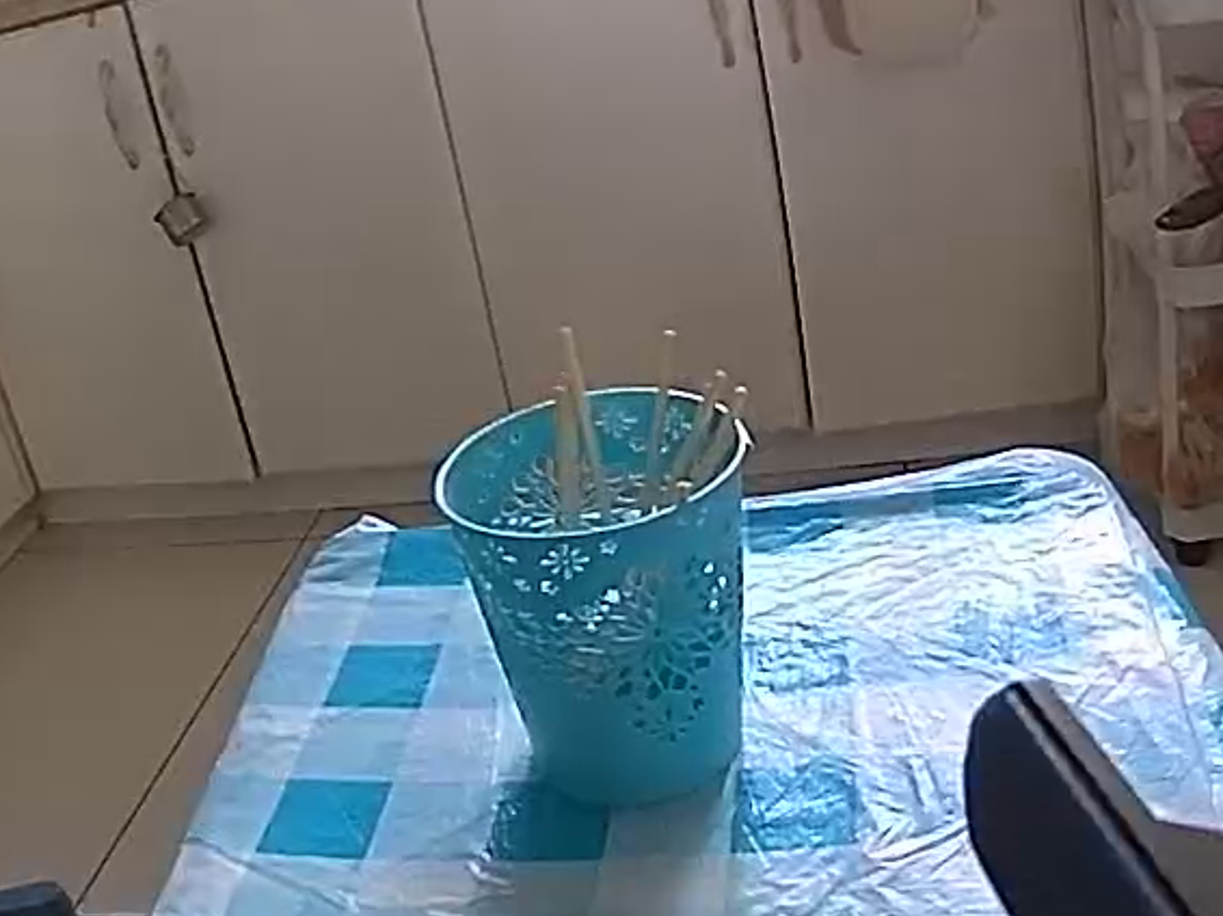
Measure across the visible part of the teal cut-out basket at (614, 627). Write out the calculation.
Real size ≈ 11.3 cm
Edge pixels: (478, 603), (742, 607)
Apparent size = √((742 − 478)² + (607 − 603)²) = 264 px
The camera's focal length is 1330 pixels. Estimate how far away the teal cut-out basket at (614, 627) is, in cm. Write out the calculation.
Depth = focal length × real size ÷ apparent size = 1330 × 11.3 ÷ 264 = 56.9 cm
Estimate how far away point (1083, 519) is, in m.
0.677
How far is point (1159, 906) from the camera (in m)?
0.079
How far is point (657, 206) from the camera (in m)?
1.513
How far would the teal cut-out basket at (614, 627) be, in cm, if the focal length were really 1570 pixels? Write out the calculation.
Depth = focal length × real size ÷ apparent size = 1570 × 11.3 ÷ 264 = 67.2 cm
